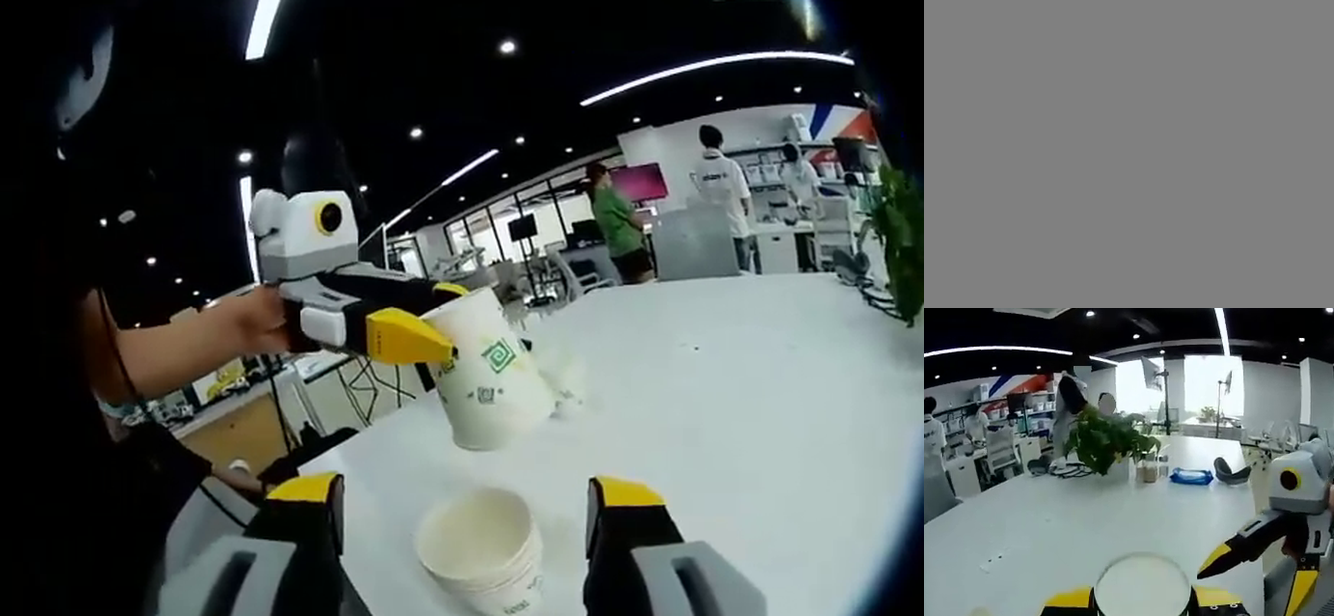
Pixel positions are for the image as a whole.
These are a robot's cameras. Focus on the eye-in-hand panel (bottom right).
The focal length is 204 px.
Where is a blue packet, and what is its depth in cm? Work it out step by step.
Position in the image: (1191, 477)
Edges: (1170, 475), (1212, 478)
Size in the image = √((1212 - 1170)² + (478 - 475)²) = 42 px
True size ≈ 18.0 cm
Distance from the camera = focal length · true size / size in the image = 204 · 18.0 / 42 = 87.4 cm
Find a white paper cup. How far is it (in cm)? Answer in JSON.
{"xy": [1143, 610], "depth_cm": 8.6}
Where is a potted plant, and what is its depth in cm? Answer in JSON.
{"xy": [1101, 439], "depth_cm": 72.1}
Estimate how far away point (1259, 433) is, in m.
4.62
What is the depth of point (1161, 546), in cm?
47.5
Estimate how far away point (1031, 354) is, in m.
3.99
